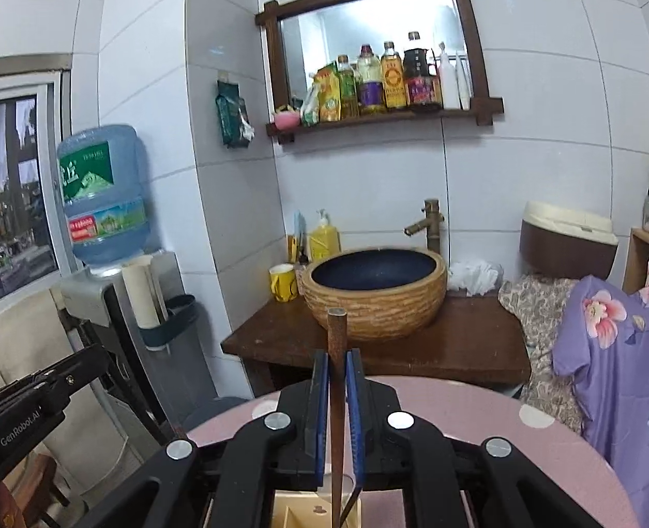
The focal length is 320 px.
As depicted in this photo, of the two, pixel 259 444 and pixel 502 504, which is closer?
pixel 502 504

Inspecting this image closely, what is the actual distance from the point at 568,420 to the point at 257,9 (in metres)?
1.58

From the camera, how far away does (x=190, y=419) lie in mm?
873

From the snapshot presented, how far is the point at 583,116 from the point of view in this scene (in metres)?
0.66

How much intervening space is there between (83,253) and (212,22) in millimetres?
778

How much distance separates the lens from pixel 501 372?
1.807 ft

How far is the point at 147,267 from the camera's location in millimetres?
673

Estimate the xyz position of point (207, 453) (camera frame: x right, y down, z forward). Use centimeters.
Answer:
(-3.1, 4.9, 6.9)

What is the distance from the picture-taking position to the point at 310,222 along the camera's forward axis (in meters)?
1.13

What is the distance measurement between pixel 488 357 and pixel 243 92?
1028mm

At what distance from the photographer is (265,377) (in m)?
0.84

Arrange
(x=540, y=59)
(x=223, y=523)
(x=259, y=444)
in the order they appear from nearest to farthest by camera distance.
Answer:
(x=223, y=523)
(x=259, y=444)
(x=540, y=59)

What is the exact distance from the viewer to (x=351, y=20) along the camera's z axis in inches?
32.31

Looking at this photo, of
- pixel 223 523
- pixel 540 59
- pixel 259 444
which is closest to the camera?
pixel 223 523

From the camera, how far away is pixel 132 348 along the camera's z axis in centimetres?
72.0

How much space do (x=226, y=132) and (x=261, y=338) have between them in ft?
1.90

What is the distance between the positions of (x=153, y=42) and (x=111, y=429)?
132.5 cm

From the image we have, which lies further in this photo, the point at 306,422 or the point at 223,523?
the point at 306,422

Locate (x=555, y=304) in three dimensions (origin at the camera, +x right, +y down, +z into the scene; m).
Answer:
(0.567, 0.092, 0.628)

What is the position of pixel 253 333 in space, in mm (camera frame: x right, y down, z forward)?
(-203, 193, 870)

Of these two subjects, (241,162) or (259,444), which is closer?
(259,444)

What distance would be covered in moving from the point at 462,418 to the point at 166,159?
0.94 meters

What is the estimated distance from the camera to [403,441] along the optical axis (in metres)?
0.07
